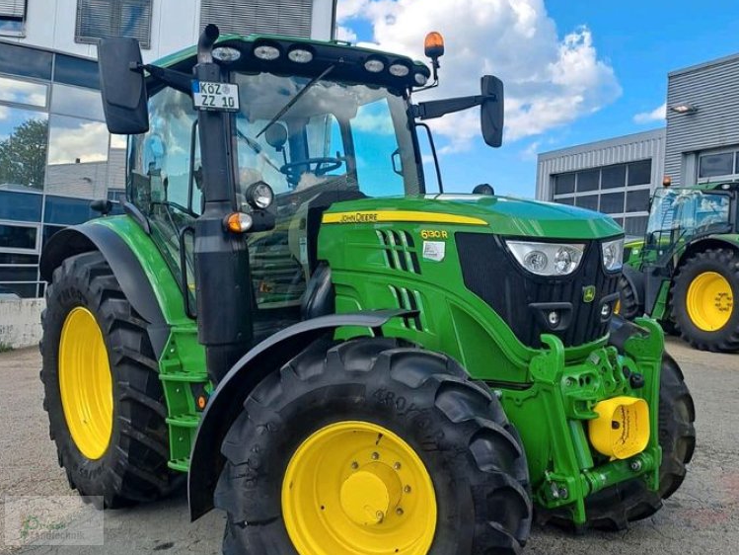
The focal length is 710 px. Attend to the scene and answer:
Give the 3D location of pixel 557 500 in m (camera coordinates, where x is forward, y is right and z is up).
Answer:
(2.66, 0.71, -0.84)

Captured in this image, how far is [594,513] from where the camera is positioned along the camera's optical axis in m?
3.22

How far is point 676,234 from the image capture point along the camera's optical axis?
429 inches

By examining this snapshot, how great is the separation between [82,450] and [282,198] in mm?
1887

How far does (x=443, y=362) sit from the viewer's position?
2.57m

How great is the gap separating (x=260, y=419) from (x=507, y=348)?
1.01 m

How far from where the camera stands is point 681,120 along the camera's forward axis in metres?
18.4

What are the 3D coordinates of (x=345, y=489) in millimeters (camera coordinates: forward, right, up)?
(2682, -90, -802)

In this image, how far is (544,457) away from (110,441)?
2.21 meters

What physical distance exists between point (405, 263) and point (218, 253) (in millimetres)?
823

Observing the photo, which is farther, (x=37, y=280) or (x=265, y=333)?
(x=37, y=280)

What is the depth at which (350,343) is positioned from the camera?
2.71 metres

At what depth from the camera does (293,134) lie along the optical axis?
3.53 meters

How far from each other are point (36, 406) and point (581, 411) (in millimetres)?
5248

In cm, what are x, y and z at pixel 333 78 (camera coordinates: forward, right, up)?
(362, -18, 102)

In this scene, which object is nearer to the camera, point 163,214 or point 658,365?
point 658,365

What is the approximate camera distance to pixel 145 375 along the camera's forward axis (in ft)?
11.6

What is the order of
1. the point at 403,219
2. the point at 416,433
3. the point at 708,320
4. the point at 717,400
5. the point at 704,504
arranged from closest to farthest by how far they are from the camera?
the point at 416,433
the point at 403,219
the point at 704,504
the point at 717,400
the point at 708,320

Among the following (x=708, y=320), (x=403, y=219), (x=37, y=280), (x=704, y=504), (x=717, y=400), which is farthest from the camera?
(x=37, y=280)

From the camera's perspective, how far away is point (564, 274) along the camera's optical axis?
294 centimetres

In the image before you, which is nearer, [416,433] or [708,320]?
[416,433]

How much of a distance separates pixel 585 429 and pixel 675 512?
1365 millimetres

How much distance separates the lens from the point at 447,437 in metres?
2.39
